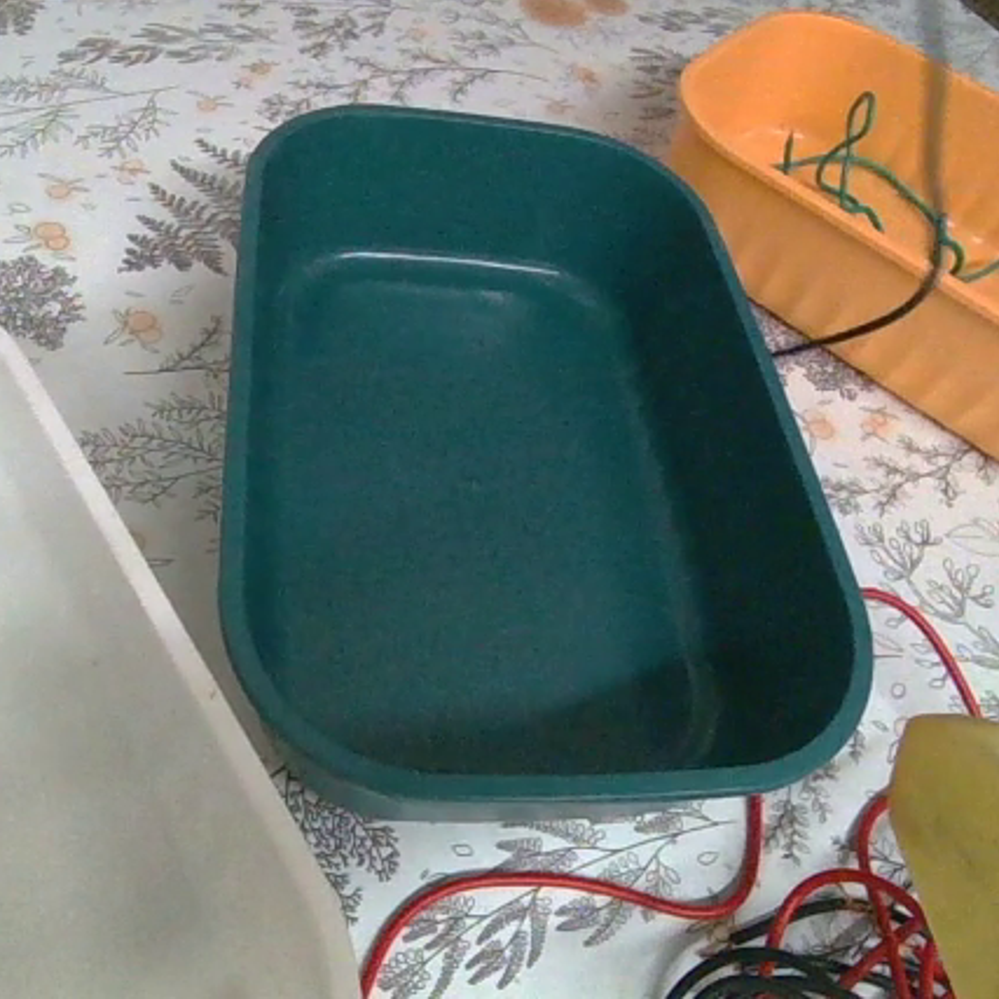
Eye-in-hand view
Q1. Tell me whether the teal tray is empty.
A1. Yes, the teal tray has nothing in it.

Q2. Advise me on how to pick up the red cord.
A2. Grip a loose section of the red cord and lift it slowly, since part of it is tangled with a black cable.

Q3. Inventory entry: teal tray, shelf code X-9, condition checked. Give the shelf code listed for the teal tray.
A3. The shelf code listed for the teal tray is X-9.

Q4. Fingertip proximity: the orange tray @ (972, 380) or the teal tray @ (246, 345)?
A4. teal tray

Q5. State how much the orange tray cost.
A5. Can't tell from the photo.

